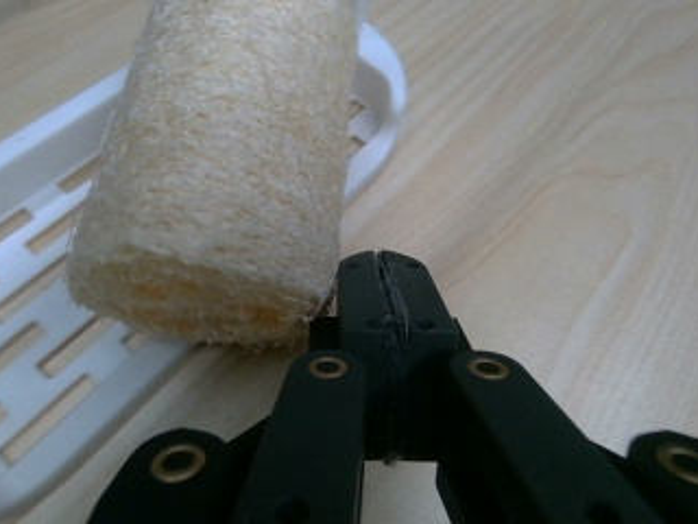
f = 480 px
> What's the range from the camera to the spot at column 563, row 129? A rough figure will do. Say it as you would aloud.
six inches
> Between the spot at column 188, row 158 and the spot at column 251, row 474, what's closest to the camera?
the spot at column 251, row 474
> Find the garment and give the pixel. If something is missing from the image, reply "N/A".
N/A
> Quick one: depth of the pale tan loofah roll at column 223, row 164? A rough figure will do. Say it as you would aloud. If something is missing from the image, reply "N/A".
three inches
